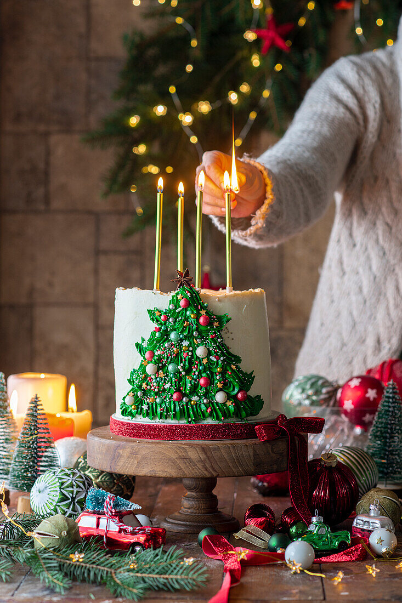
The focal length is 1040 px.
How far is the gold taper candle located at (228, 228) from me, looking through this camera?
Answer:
128 centimetres
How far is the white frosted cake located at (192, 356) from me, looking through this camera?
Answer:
126 centimetres
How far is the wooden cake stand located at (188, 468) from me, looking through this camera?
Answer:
121 centimetres
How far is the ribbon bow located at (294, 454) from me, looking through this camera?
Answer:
127 centimetres
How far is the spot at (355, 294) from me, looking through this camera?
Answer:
184 centimetres
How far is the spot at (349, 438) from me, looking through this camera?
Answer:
155 centimetres
